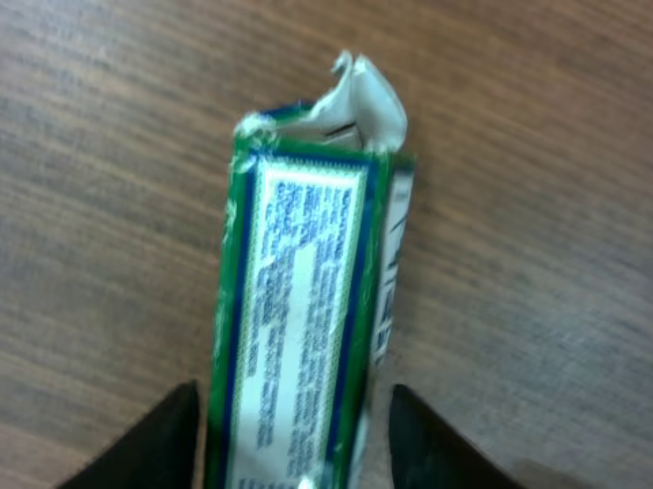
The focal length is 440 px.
<question>The package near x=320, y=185 within 2 cm of the fingers' ends?</question>
<answer>No.</answer>
